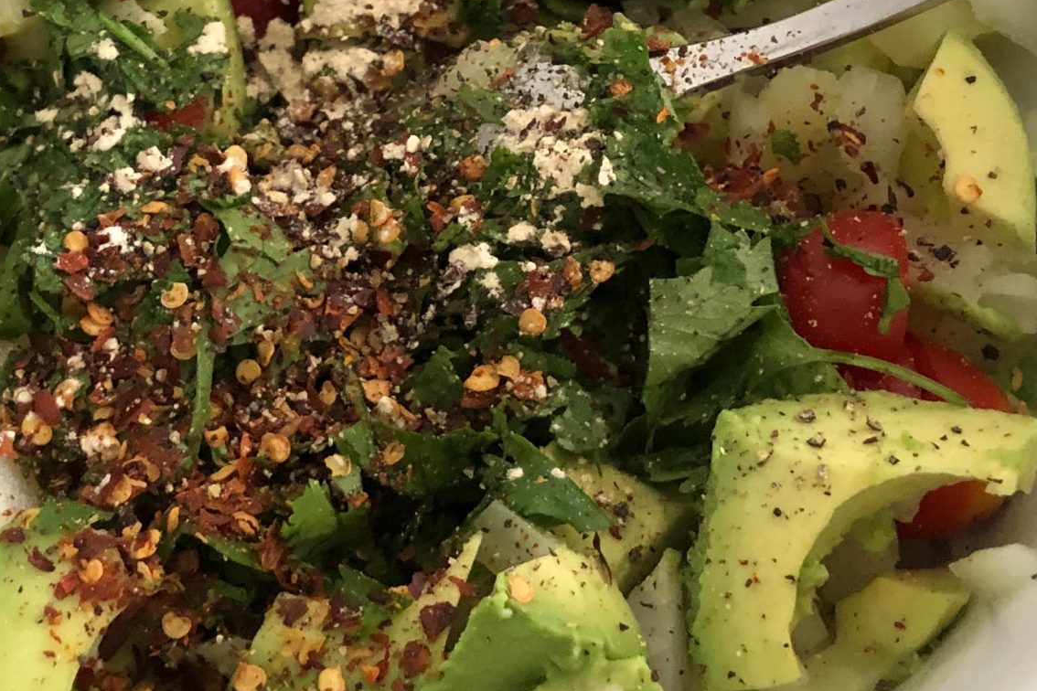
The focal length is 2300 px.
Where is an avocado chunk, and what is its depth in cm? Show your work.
Position in the image: (442, 665)
Edge pixels: (268, 675), (628, 610)
Apparent span = sqrt((628 - 268)^2 + (675 - 610)^2) = 366 px
Real span: about 4.1 cm
Depth = focal length * real span / apparent span = 2300 * 4.1 / 366 = 25.8 cm
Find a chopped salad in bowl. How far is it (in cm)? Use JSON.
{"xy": [325, 260], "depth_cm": 28.9}
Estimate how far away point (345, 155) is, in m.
0.30
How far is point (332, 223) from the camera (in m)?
0.29
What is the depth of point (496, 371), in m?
0.28
